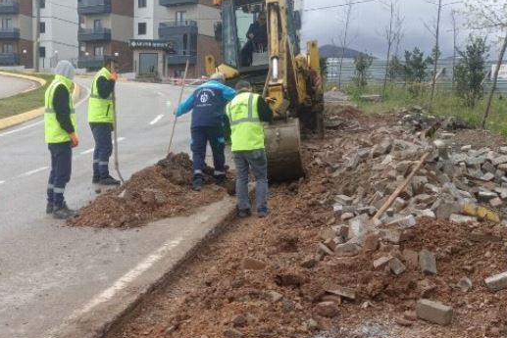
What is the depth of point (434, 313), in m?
4.70
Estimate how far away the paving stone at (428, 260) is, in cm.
542.4
